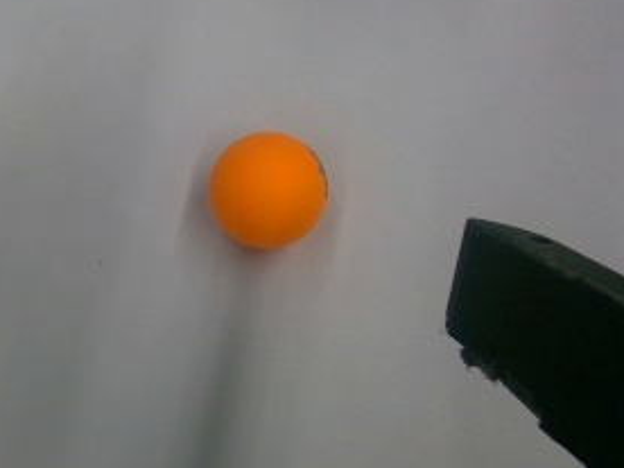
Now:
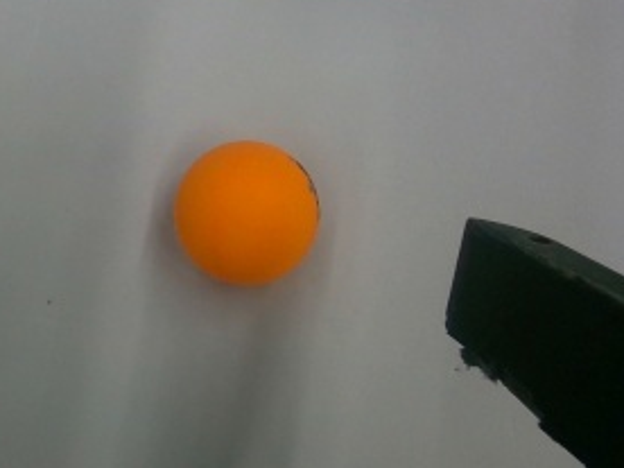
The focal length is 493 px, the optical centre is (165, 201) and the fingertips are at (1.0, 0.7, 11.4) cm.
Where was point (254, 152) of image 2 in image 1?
[273, 141]
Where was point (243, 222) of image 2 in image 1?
[263, 196]
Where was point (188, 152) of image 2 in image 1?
[218, 147]
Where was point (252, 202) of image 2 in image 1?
[271, 180]
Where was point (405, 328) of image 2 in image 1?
[405, 304]
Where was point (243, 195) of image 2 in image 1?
[264, 174]
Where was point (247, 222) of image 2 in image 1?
[267, 196]
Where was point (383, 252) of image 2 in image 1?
[386, 234]
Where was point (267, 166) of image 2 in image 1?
[284, 153]
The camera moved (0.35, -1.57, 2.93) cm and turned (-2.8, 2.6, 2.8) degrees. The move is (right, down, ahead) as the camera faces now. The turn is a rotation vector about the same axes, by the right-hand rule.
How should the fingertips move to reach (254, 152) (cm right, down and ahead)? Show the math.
Match in image 1: (273, 141)
Lens distortion: small
Corrected for the turn = (273, 141) rotated by (2.8, -2.6, -2.8) degrees = (247, 112)
Disparity in y = 112 - 152 = -40 px
Pixels from centre = 112 - 201 = -89 px
Depth = (focal length × move down - pixels from centre × move ahead) / disparity = (493 × (-1.57) - (-89) × 2.93) / (-40) = (-774.01 - (-260.77)) / (-40) = -513.24 / (-40) = 12.8 cm
Right of the camera = (x - centre x) × depth / focal length = (254 - 165) × 12.8 / 493 = 2.3 cm
Down from the camera = (y - centre y) × depth / focal length = (152 - 201) × 12.8 / 493 = -1.3 cm
From the fingertips = (right, down, depth) - fingertips = (2.3, -1.3, 12.8) - (1.0, 0.7, 11.4) = (1.3, -2.0, 1.4) cm
Between the fingers? no
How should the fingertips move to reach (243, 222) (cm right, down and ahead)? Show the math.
Match in image 1: (263, 196)
Lens distortion: small
Corrected for the turn = (263, 196) rotated by (2.8, -2.6, -2.8) degrees = (239, 168)
Disparity in y = 168 - 222 = -54 px
Pixels from centre = 168 - 201 = -33 px
Depth = (focal length × move down - pixels from centre × move ahead) / disparity = (493 × (-1.57) - (-33) × 2.93) / (-54) = (-774.01 - (-96.69)) / (-54) = -677.32 / (-54) = 12.5 cm
Right of the camera = (x - centre x) × depth / focal length = (243 - 165) × 12.5 / 493 = 2.0 cm
Down from the camera = (y - centre y) × depth / focal length = (222 - 201) × 12.5 / 493 = 0.5 cm
From the fingertips = (right, down, depth) - fingertips = (2.0, 0.5, 12.5) - (1.0, 0.7, 11.4) = (1.0, -0.2, 1.1) cm
Between the fingers? maybe
